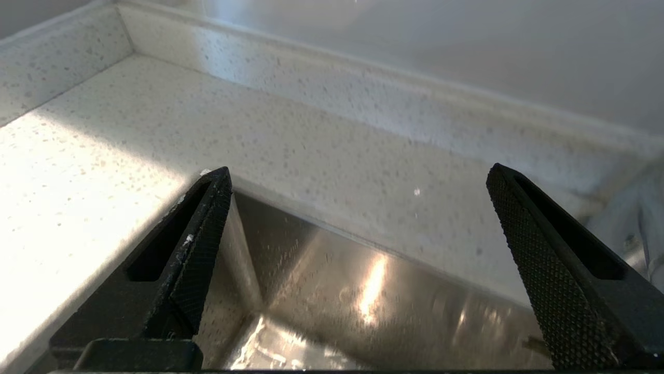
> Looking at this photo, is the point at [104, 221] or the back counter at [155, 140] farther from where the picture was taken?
That's the back counter at [155, 140].
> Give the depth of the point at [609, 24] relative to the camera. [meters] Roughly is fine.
It's roughly 0.17 m from the lens.
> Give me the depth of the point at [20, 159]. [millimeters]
Somewhere near 229 mm.
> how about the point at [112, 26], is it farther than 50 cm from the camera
No
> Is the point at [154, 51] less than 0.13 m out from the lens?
No
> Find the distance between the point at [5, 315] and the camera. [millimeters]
That's 161 mm.
